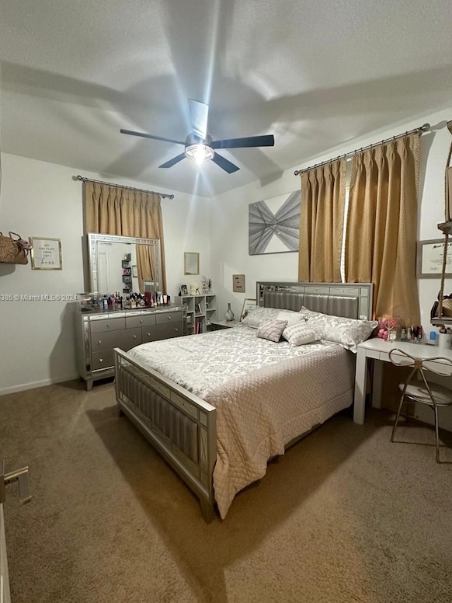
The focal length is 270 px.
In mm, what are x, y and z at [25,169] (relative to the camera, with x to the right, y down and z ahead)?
(-2434, -1607, 3239)

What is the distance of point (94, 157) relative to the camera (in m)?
3.25

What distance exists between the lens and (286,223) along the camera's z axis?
377 cm

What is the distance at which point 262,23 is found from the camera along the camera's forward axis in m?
1.56

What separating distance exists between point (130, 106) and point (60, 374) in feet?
10.8

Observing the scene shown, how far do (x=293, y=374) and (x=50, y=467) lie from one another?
1944mm

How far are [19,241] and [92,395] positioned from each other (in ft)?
6.45

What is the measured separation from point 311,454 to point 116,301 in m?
2.96

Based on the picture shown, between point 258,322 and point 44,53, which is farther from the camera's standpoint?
point 258,322

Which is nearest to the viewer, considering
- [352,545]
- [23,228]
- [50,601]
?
[50,601]

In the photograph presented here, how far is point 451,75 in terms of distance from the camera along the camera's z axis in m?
2.00

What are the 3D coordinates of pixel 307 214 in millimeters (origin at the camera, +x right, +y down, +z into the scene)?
(1030, -1113, 3425)

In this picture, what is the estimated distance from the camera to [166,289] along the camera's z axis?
4554mm

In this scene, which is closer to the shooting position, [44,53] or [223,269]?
[44,53]

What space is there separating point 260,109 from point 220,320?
10.8ft

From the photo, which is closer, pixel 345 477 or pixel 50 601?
pixel 50 601

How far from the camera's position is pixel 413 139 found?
8.34ft

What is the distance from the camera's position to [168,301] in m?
4.28

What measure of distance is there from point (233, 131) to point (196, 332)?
9.90 ft

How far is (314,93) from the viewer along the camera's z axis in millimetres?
2182

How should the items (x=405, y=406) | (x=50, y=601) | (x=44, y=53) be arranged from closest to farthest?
1. (x=50, y=601)
2. (x=44, y=53)
3. (x=405, y=406)

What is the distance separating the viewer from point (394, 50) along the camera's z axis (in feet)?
5.82

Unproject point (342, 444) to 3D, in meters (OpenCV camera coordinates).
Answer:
(0.97, 1.19, 2.27)
